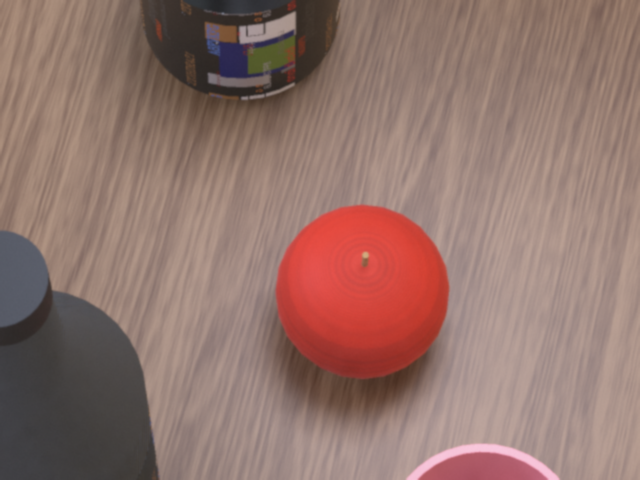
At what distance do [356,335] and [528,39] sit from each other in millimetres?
176

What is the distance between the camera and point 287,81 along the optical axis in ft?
3.713

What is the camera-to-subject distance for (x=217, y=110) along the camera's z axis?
1.141 metres

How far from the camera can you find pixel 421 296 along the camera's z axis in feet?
3.463

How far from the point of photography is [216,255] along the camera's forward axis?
1.119 metres

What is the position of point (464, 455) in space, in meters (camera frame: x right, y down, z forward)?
(0.053, 0.079, 1.003)

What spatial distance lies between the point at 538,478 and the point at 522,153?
181mm

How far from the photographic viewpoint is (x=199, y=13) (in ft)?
3.495

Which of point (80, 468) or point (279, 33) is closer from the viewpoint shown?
point (80, 468)

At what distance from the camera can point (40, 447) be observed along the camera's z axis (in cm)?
86.7

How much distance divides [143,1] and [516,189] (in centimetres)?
17.2

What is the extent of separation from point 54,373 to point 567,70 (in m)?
0.373

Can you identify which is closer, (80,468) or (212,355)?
(80,468)

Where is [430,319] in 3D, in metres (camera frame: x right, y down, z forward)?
(0.043, 0.031, 1.061)

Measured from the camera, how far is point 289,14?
1072 mm

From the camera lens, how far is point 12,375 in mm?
831

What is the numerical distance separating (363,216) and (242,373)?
0.286 ft

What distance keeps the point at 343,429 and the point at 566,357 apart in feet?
0.312

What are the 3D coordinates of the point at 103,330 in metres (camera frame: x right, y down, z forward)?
(-0.070, 0.029, 0.891)

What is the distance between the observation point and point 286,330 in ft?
3.524
